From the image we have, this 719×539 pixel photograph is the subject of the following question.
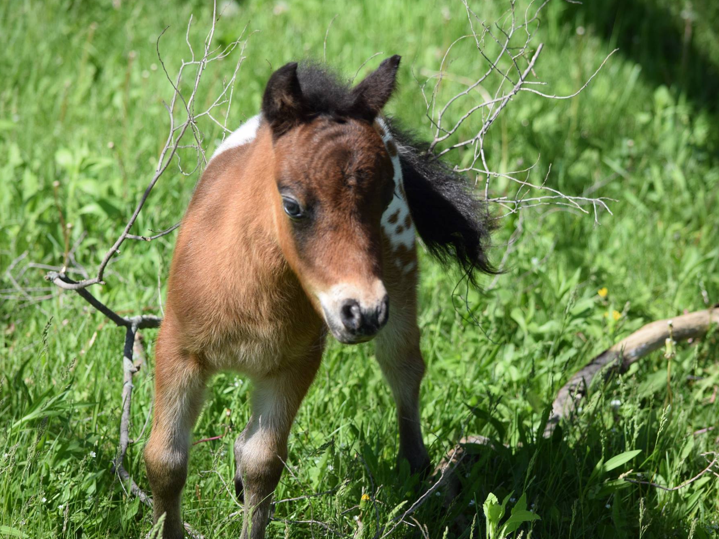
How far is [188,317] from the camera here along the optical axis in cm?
551

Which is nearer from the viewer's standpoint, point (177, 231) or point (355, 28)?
point (177, 231)

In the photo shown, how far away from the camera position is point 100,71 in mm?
12234

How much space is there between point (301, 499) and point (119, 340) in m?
1.54

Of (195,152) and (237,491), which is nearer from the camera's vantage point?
(237,491)

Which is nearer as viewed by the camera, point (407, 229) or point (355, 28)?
point (407, 229)

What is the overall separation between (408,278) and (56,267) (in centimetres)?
223

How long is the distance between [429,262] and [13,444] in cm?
418

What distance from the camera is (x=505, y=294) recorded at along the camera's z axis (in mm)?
8593

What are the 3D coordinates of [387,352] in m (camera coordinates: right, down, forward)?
(0.13, 0.38, 7.14)

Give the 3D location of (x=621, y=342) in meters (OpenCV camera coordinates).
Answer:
(1.36, 0.38, 8.12)

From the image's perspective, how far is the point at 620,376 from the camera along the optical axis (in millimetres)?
6671

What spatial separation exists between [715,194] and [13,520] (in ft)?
22.0

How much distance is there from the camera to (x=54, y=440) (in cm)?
603

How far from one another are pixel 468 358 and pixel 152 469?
9.15ft

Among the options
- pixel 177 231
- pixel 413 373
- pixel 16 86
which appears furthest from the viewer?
pixel 16 86

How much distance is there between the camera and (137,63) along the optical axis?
1222 centimetres

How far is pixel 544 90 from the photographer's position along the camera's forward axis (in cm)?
1214

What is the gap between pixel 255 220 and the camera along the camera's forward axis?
531 centimetres

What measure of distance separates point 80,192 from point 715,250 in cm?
390

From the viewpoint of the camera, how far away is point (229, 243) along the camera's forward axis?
214 inches

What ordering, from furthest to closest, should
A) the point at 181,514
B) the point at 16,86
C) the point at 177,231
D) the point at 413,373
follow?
the point at 16,86
the point at 177,231
the point at 413,373
the point at 181,514

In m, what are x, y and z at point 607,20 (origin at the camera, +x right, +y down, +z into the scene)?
(2.28, -2.29, 14.32)
